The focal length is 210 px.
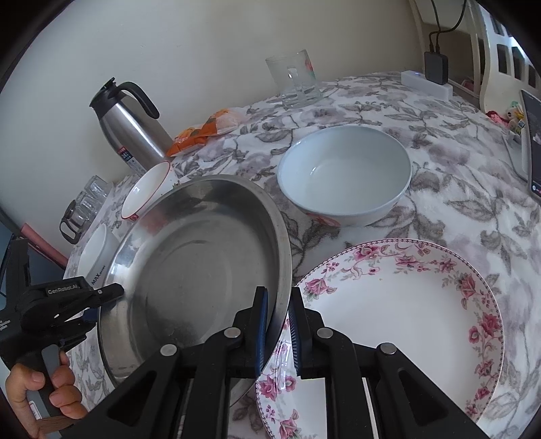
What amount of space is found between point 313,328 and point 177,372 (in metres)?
0.060

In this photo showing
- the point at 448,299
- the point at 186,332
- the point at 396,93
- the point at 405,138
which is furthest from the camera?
the point at 396,93

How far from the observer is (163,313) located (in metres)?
0.177

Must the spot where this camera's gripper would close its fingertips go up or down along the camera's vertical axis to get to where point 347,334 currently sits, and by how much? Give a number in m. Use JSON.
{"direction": "down", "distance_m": 0.033}

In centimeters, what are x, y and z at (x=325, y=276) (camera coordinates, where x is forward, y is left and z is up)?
(14.6, -3.7, -2.8)

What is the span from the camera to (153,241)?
0.733 feet

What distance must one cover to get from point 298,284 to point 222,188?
11.6 centimetres

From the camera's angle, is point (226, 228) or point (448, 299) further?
point (226, 228)

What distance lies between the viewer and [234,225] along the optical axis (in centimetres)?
18.9

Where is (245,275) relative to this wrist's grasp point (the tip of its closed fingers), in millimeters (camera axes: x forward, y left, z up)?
(32, 23, 8)

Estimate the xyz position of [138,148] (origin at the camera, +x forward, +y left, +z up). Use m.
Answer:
(0.360, 0.304, 0.202)

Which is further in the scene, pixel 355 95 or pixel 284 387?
pixel 355 95

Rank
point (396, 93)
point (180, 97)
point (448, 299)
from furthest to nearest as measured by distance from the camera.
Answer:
point (180, 97) > point (396, 93) > point (448, 299)

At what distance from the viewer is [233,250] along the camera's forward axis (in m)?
0.178

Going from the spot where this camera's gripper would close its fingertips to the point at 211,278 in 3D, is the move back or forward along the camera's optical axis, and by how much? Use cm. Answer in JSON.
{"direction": "forward", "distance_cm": 4.4}

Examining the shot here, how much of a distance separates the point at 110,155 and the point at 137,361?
2.293 feet

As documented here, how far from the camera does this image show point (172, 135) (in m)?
0.509

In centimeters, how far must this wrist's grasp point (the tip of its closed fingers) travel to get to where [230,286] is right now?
4.9

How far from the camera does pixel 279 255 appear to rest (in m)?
0.125

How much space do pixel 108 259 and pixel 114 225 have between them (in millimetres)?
199

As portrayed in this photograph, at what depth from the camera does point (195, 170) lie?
0.344 meters

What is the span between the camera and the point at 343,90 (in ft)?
1.099

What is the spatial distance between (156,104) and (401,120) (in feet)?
1.920

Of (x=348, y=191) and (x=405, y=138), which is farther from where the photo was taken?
(x=405, y=138)

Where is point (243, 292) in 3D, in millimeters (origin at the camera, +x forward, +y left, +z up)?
(155, 24, -42)

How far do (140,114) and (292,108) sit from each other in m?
0.336

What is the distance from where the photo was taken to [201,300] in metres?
0.167
